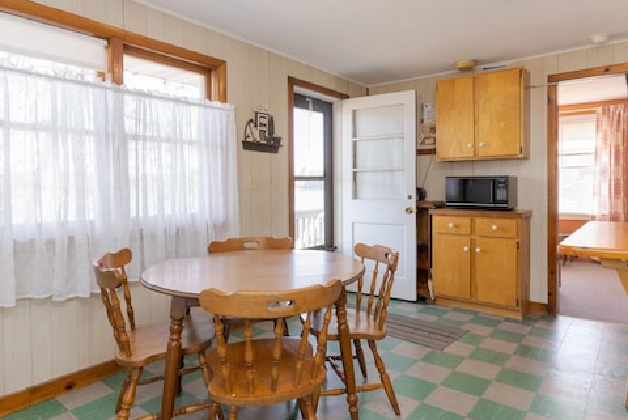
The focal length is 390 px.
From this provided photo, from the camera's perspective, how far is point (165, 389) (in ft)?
5.60

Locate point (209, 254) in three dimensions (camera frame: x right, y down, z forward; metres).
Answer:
(-0.66, 0.28, 2.53)

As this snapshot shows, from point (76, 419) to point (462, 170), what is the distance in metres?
3.72

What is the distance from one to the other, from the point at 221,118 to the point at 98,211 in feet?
3.61

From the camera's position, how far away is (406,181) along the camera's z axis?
393 cm

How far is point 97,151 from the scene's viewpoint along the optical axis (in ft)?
7.69

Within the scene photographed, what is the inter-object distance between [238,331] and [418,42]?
2.84 metres

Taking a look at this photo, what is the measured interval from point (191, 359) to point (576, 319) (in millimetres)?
3192

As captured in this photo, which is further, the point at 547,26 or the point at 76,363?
the point at 547,26

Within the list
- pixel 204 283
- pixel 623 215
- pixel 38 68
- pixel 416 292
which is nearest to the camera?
pixel 204 283

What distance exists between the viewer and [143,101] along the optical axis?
8.37ft

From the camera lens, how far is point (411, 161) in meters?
3.87

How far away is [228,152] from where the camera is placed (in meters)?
3.02

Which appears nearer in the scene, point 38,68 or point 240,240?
point 38,68

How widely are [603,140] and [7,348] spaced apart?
7.11m

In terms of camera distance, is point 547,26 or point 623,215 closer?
point 547,26

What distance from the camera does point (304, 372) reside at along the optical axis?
1.53m

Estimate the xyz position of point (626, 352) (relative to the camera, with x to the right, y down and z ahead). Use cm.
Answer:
(218, 99, 267)

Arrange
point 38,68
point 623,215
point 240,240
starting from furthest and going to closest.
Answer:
1. point 623,215
2. point 240,240
3. point 38,68

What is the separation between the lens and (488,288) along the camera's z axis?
11.6 ft

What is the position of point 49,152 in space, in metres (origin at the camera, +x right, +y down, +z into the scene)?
(-1.44, -0.32, 2.18)

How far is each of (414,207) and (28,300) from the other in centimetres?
309

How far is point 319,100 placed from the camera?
14.1 feet
